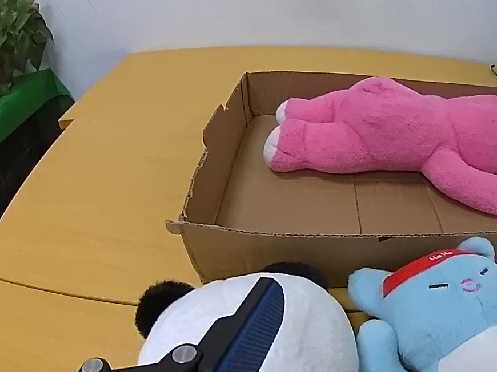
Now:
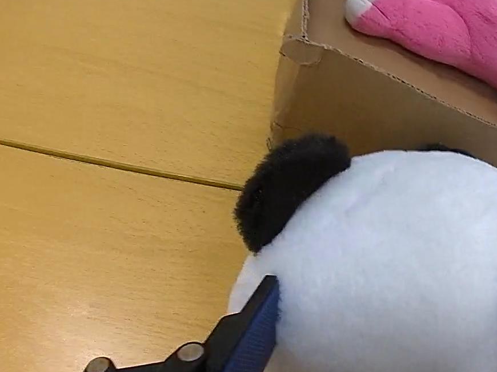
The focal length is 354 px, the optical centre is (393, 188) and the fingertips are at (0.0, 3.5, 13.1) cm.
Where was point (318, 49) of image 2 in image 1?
[177, 225]
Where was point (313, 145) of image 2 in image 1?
[159, 288]
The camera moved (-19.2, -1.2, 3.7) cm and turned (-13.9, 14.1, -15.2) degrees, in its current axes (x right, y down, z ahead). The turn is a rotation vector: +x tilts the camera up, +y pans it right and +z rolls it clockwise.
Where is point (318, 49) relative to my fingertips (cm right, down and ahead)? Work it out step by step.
In image 1: (177, 225)
Lens distortion: too large to triangulate
Estimated depth ≈ 16.2 cm
Right of the camera ≈ -3.7 cm
Down from the camera ≈ -6.8 cm
Offset = (right, down, depth) - fingertips = (-3.7, -6.8, 16.2) - (0.0, 3.5, 13.1) = (-3.7, -10.3, 3.1) cm
Would closing now pinch that exact spot? no
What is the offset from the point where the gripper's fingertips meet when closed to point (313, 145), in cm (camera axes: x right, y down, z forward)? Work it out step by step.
In image 1: (159, 288)
Lens distortion: too large to triangulate
Estimated depth ≈ 12.7 cm
Right of the camera = (x - centre x) · depth / focal length = (313 - 393) · 12.7 / 354 = -2.9 cm
Down from the camera = (y - centre y) · depth / focal length = (145 - 188) · 12.7 / 354 = -1.5 cm
Offset = (right, down, depth) - fingertips = (-2.9, -1.5, 12.7) - (0.0, 3.5, 13.1) = (-2.9, -5.0, -0.4) cm
Would closing now pinch that exact spot? no
